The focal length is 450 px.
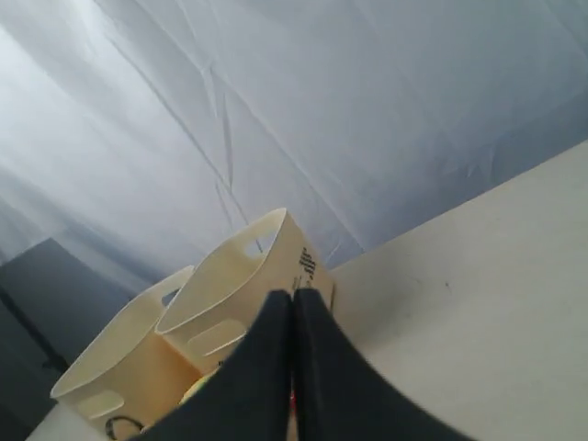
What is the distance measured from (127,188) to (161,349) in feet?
1.49

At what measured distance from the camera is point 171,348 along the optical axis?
1.933 feet

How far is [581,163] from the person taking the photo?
0.56 meters

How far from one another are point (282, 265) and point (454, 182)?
37.1 cm

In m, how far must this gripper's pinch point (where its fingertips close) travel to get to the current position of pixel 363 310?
0.49

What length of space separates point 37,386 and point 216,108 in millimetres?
1363

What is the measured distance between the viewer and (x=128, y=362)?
549 millimetres

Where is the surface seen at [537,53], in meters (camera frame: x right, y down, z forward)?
(0.349, -0.211, 0.653)

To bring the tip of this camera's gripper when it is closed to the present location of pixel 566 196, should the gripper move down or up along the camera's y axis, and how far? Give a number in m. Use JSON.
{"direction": "up", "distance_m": 0.039}

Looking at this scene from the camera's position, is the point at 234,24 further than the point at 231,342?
Yes

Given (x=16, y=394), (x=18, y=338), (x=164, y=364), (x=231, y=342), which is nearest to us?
(x=231, y=342)

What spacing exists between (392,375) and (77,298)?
101.9 cm

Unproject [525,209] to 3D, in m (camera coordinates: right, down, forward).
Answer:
(0.281, 0.010, 0.550)

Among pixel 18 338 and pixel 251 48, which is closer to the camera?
pixel 251 48

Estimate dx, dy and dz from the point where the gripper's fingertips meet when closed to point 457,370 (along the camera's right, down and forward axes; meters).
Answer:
(0.147, 0.119, 0.291)

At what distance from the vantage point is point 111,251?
1.06 m

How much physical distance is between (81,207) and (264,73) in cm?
53.4

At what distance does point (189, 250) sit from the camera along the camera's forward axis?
0.98 metres

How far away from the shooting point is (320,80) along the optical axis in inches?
29.26

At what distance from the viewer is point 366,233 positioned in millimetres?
858

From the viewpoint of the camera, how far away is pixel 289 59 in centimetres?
73.8

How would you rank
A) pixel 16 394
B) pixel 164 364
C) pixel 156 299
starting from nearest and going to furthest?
pixel 164 364 → pixel 156 299 → pixel 16 394

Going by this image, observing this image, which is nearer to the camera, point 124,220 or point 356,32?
point 356,32

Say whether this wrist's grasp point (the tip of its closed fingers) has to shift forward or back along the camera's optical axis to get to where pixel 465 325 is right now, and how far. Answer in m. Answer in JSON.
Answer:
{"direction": "forward", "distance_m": 0.332}

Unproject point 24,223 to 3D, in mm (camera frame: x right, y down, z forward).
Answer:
(-644, 55, 1099)

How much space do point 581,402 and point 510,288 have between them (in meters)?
0.15

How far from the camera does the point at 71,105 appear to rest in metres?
0.87
